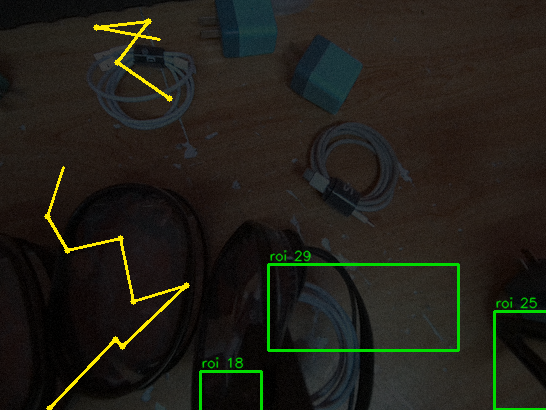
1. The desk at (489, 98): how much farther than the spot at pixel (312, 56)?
4.4 centimetres
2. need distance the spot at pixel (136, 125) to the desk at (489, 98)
31.5 centimetres
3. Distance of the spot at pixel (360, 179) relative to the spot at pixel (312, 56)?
9.8 centimetres
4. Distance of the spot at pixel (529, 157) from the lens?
22.4 centimetres
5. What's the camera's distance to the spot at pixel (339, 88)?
18.7 centimetres
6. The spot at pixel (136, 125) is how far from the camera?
18.2 centimetres
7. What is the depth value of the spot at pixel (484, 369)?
17.8 centimetres
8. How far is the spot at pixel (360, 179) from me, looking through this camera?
19.9 centimetres
